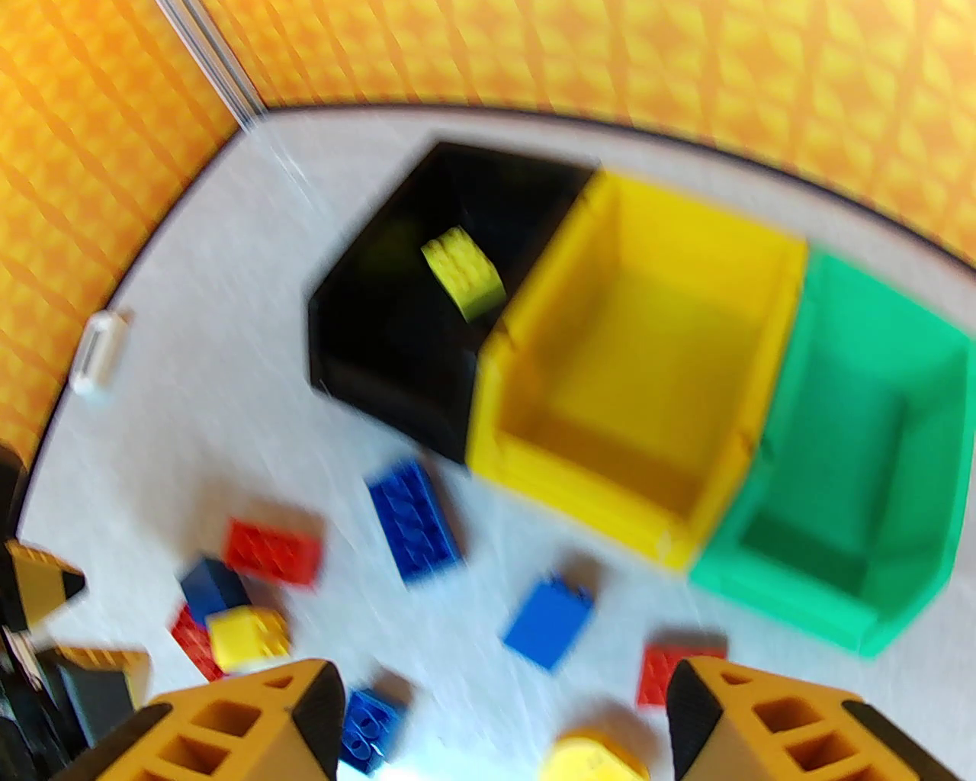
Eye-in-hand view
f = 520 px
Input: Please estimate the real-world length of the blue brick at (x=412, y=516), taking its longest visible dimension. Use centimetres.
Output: Probably 6.1 centimetres.
